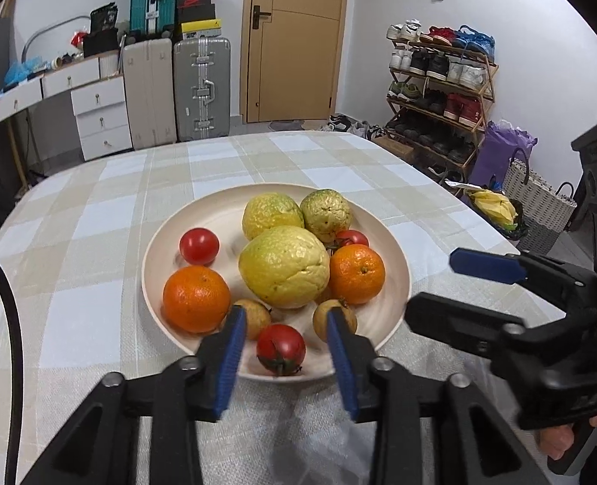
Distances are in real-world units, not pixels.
Compute the norm of the vector from the spot at pixel x=154, y=277 to the spot at pixel x=404, y=281.
Answer: 0.21 m
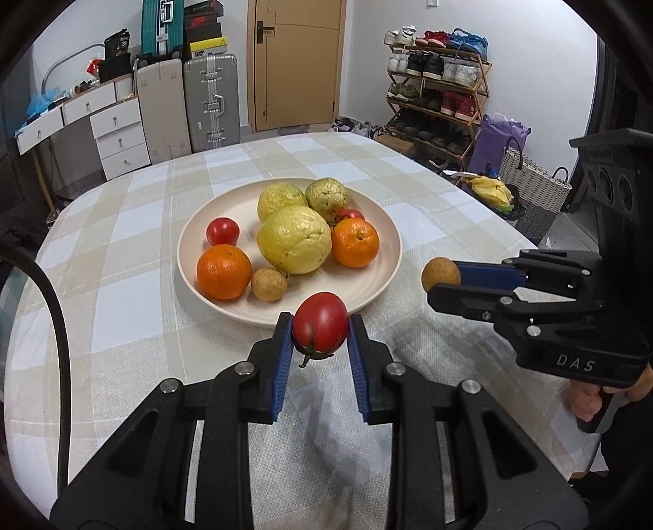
Compute the norm of the vector from the spot at pixel x=360, y=226 to the spot at pixel x=158, y=94.
Answer: 1.96 m
